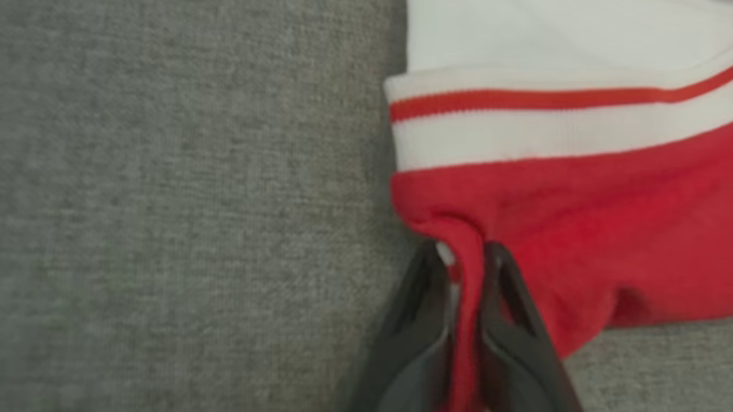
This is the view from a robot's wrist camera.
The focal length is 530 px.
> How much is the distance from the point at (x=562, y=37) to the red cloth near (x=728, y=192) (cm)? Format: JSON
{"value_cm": 5.7}
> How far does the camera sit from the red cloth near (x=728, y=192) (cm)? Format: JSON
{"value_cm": 11.9}
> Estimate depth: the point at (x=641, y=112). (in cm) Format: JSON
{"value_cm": 11.6}
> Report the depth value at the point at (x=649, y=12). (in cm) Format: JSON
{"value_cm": 14.0}
